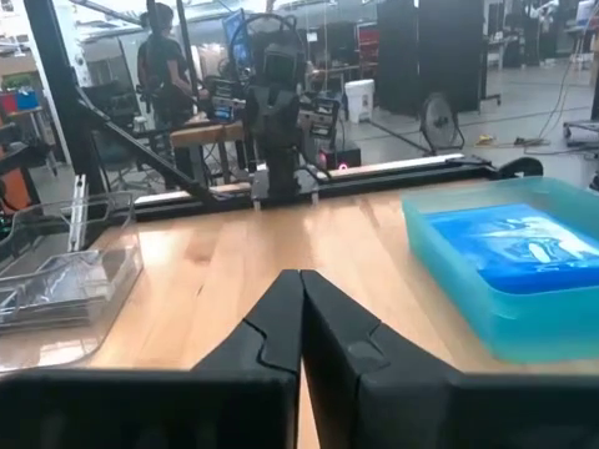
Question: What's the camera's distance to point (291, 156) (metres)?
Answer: It's about 0.732 metres away.

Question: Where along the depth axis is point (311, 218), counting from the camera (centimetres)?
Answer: Depth: 67.7 centimetres.

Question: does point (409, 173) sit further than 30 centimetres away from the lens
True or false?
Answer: true

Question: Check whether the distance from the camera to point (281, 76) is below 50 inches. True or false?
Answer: true

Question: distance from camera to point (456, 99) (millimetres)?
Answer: It's 5200 millimetres away.

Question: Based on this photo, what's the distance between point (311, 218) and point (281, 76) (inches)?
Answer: 9.1 inches

